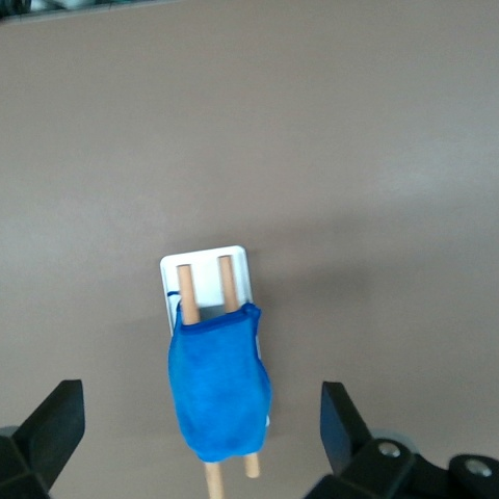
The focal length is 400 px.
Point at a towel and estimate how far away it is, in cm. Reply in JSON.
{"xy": [218, 378], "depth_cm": 39.4}
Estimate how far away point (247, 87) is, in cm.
50.6
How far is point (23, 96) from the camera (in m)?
0.49
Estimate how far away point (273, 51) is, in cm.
50.5
